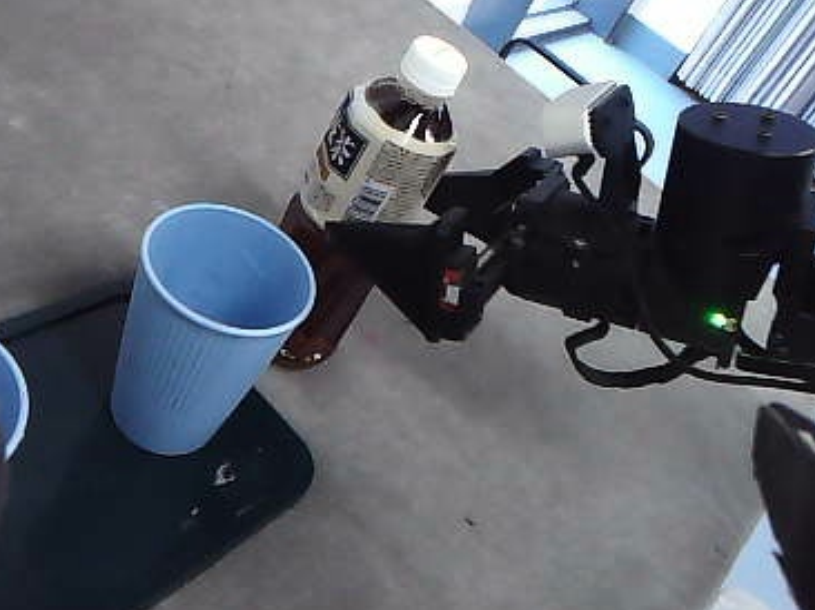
### What's the z-distance of the bottle at (x=370, y=176) from the camera? [cm] Round it.
52 centimetres

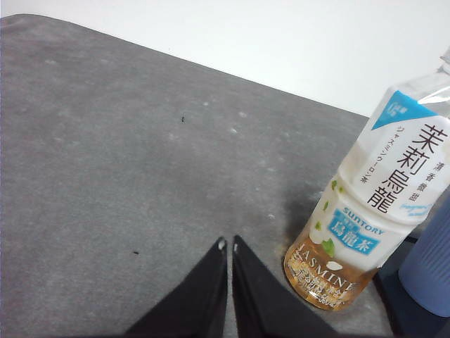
### What's the z-distance of the jasmine bottle from the camera? [cm] Round it.
21 centimetres

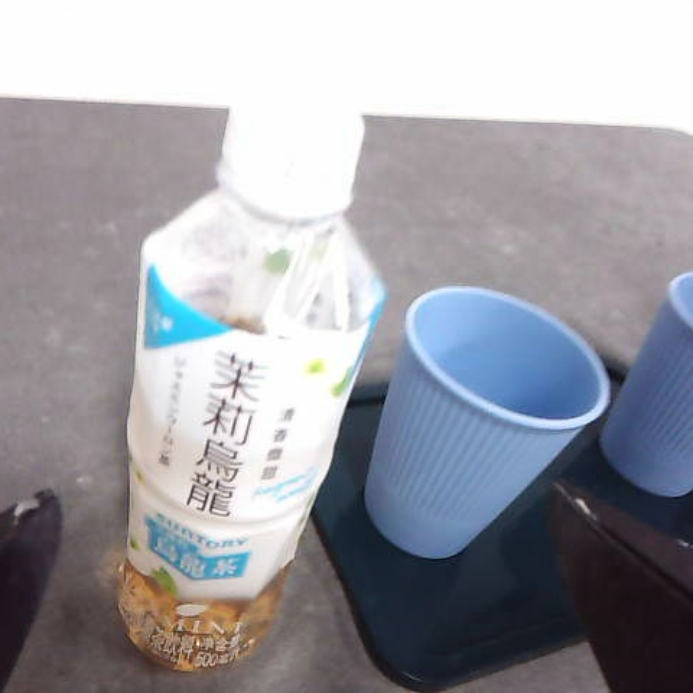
### What's the z-distance of the pale bottle from the camera? [cm] Round it.
16 centimetres

